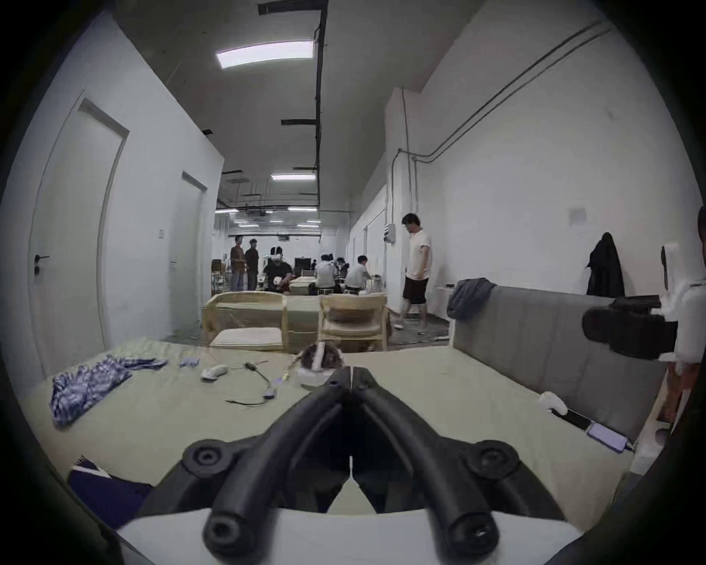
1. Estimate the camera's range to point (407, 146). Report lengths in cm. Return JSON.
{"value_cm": 361.8}
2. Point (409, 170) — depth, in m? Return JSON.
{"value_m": 3.675}
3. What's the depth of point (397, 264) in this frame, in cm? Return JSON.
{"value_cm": 400.6}
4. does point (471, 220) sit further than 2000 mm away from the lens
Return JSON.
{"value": true}
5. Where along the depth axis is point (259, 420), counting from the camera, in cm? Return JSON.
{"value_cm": 46.3}
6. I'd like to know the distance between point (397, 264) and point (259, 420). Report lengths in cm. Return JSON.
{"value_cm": 378.9}
